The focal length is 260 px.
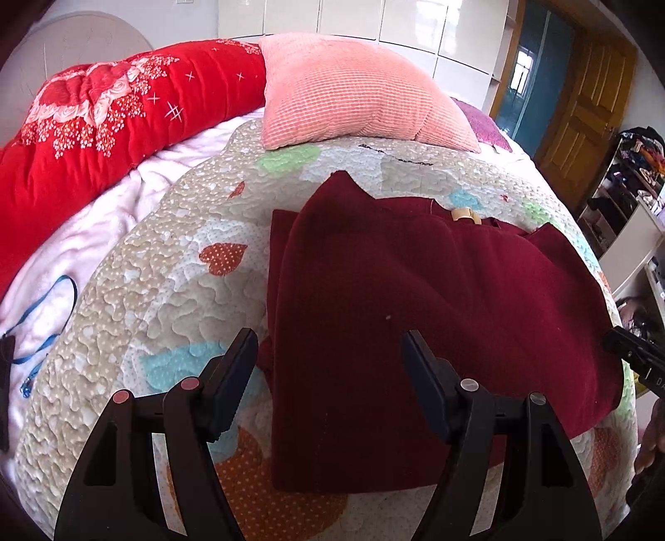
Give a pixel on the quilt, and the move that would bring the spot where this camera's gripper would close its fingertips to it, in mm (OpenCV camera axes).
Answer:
(146,283), offset (-166, -25, 59)

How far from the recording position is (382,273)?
17.2 cm

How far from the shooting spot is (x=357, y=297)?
160mm

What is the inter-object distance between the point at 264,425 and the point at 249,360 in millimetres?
70

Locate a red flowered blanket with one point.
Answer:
(104,117)

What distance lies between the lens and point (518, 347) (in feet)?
0.50

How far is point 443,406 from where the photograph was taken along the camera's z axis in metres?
0.07

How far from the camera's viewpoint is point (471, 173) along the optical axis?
36.9 cm

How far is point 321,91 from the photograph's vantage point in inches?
11.76

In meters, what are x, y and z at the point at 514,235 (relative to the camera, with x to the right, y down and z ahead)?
(0.206, -0.042, 0.229)

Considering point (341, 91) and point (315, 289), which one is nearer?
point (315, 289)

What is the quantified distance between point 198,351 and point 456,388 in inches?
6.52

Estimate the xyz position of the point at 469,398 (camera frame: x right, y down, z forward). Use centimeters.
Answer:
(4.5, 4.0, 6.5)

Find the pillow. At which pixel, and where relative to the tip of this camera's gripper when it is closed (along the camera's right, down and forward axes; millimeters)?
(353,96), offset (36, -291, 177)

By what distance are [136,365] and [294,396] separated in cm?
12.9

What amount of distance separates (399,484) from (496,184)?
458 mm

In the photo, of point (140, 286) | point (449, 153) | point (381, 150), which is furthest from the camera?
point (449, 153)

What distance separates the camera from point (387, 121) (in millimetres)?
355

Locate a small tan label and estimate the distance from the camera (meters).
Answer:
(464,214), 0.263 meters

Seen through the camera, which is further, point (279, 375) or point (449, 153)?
point (449, 153)

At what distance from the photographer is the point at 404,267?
18.1 cm
